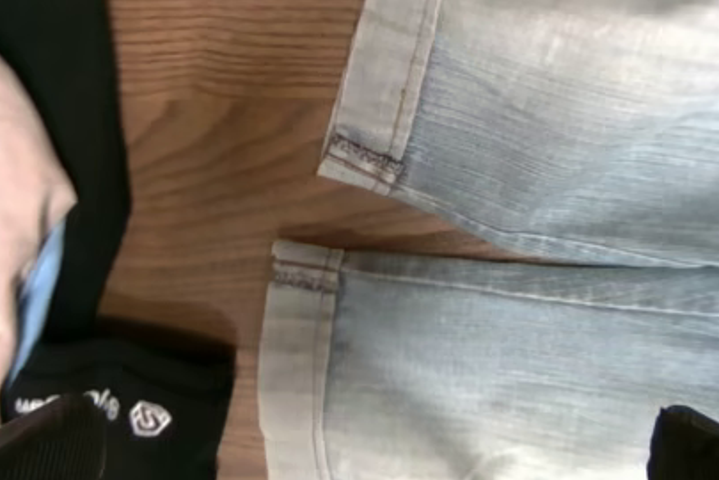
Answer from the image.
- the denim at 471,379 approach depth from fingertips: 162 mm
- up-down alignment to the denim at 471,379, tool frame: down 133 mm
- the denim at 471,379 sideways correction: right 48 mm
